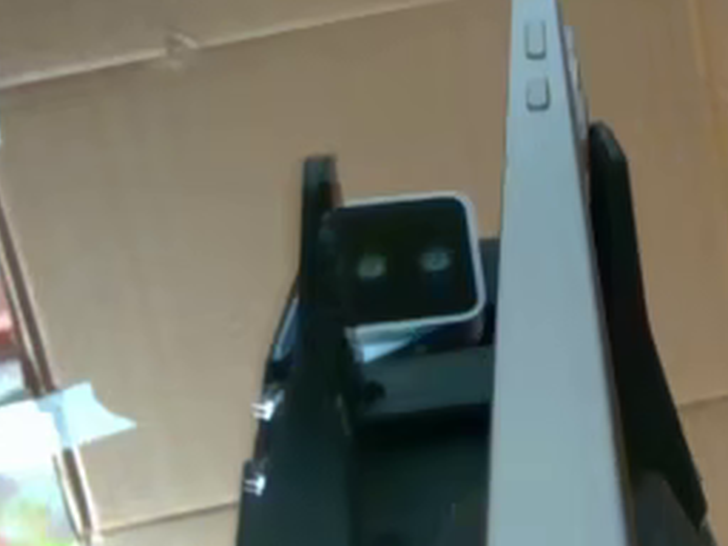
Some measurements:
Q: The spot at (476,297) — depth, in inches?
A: 10.3 in
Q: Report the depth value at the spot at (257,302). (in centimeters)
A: 78.0 cm
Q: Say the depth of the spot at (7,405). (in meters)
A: 0.821 m
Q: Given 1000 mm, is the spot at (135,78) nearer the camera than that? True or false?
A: True
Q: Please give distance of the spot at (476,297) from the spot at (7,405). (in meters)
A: 0.648 m
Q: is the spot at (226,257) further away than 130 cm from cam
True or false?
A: False
